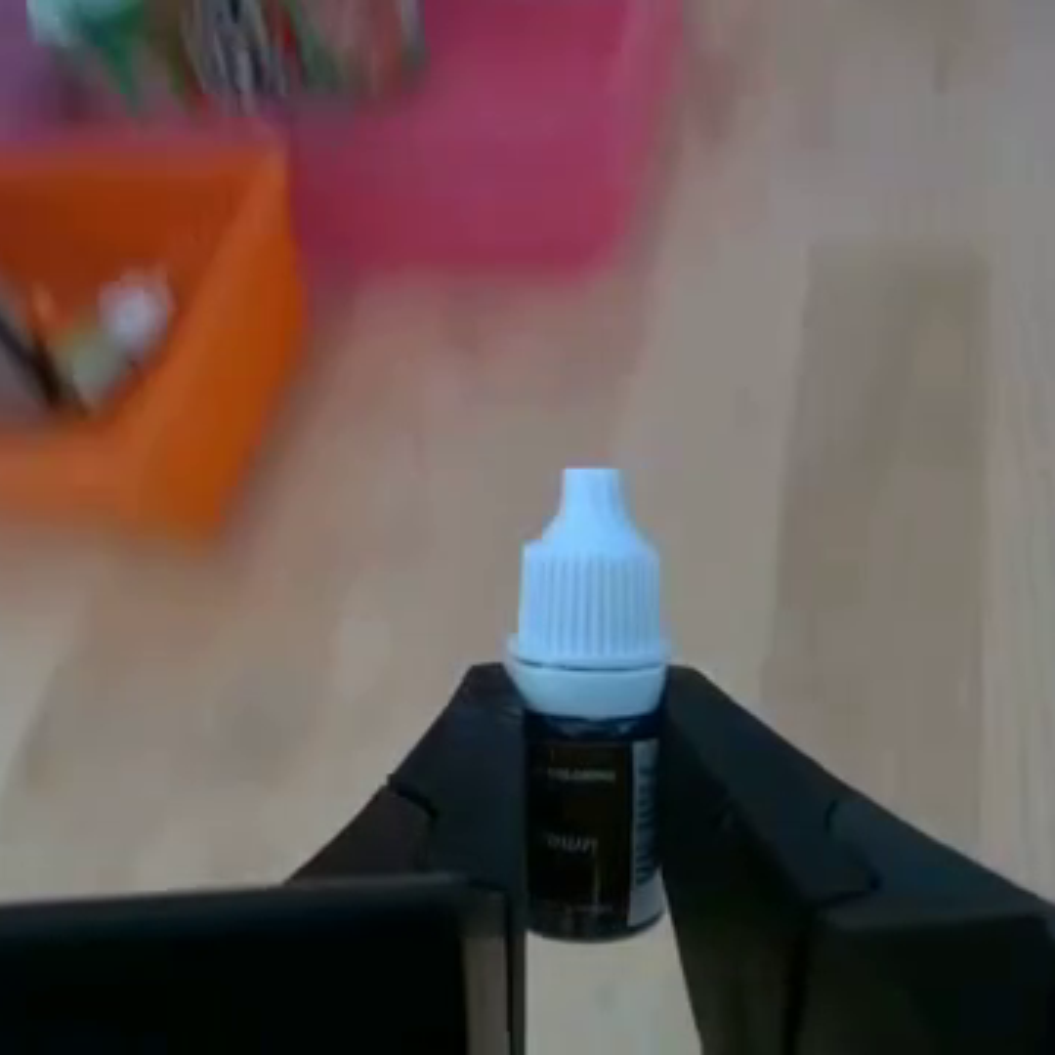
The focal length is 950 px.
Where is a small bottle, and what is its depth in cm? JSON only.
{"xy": [590, 649], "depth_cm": 9.3}
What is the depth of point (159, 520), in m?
0.257
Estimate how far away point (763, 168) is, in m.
0.311
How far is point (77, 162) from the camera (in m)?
0.289
